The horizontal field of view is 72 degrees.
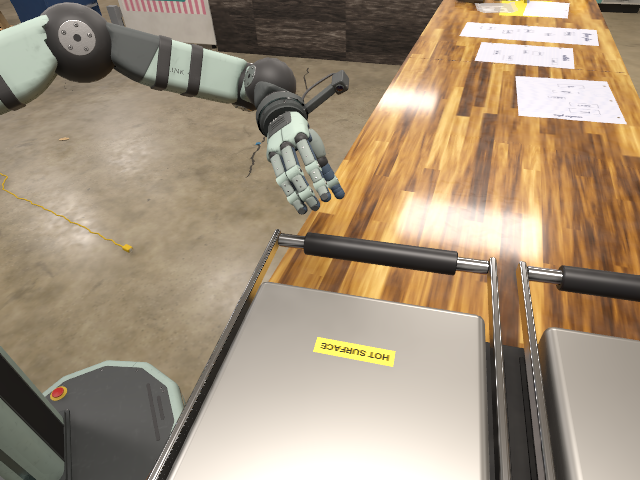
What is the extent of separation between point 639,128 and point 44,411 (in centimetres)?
166.1

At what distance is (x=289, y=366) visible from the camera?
14.72 inches

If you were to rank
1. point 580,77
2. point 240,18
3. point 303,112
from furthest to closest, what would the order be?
point 240,18 → point 580,77 → point 303,112

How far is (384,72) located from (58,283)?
3.060 m

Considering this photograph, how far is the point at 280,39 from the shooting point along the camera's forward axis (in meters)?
4.214

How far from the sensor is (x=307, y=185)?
1.474 ft

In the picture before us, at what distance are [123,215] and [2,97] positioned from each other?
2.073 meters

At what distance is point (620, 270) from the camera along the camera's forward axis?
71.3cm

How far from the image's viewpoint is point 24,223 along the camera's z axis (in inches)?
95.35

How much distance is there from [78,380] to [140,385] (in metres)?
0.205

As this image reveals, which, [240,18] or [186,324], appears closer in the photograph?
[186,324]

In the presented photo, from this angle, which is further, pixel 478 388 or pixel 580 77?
pixel 580 77

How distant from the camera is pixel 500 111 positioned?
45.87 inches

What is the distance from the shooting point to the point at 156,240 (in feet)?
7.410

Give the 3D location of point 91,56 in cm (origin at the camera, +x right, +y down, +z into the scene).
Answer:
(-27.4, -22.0, 52.5)

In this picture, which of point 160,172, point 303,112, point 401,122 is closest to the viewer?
point 303,112

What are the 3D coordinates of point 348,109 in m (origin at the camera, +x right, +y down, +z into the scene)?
(0.217, -0.993, 3.334)

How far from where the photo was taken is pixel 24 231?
7.766 feet

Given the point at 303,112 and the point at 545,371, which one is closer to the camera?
the point at 545,371

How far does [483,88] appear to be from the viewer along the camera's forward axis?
1.283m

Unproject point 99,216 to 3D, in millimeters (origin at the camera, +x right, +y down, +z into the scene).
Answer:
(-1227, -131, 2439)

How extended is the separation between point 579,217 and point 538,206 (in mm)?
72

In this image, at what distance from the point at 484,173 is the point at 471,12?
130.1 centimetres
